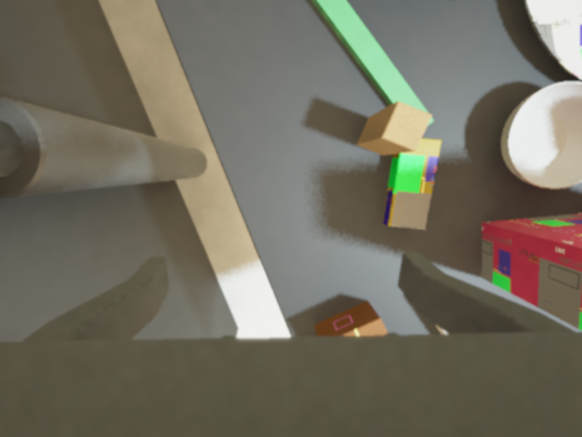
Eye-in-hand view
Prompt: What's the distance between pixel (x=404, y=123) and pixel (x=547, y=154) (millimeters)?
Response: 165

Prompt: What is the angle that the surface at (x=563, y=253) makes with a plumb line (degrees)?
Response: 0

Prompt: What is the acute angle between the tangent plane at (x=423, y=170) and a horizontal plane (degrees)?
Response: 0

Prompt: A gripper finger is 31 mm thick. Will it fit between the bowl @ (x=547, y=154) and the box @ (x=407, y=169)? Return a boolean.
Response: True

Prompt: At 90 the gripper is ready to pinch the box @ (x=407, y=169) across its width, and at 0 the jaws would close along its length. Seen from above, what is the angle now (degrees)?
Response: 84

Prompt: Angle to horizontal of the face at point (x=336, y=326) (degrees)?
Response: 90

